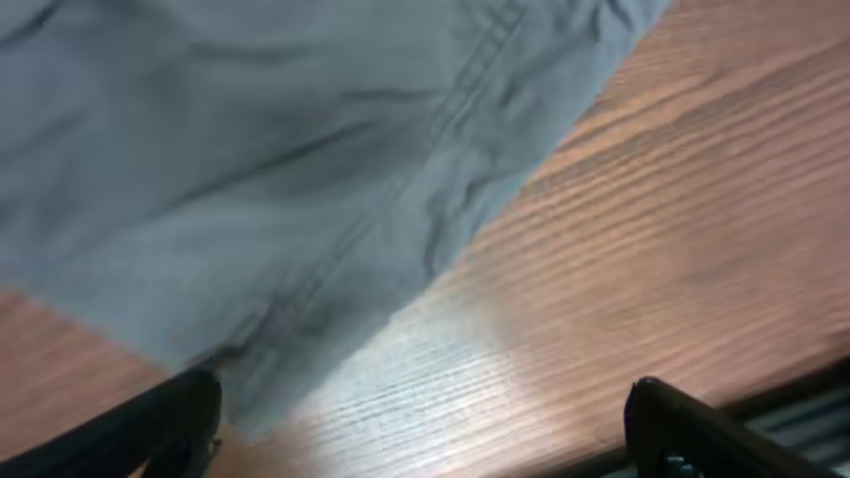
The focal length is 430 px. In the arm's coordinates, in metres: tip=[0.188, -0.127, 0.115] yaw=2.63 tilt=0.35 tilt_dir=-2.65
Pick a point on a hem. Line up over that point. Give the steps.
Hem: at (376, 272)
Where the gripper would land: (376, 267)
Gap right in the image ≈ 0.000 m
Gap up in the image ≈ -0.002 m
Image right, in the arm's axes = (cos(yaw), sin(yaw)) = (cos(2.63), sin(2.63)) = (-0.872, 0.490)
Image up, in the arm's axes = (-sin(yaw), cos(yaw)) = (-0.490, -0.872)
Move = gap right * image right + gap up * image up = 0.000 * (-0.872, 0.490) + (-0.002) * (-0.490, -0.872) = (0.001, 0.002) m
Goal = tip + move = (0.188, -0.127) + (0.001, 0.002) = (0.189, -0.125) m
Length of the move = sqrt(0.001^2 + 0.002^2) = 0.002 m
Lined up already (within 0.02 m)? 0.002 < 0.02, so yes
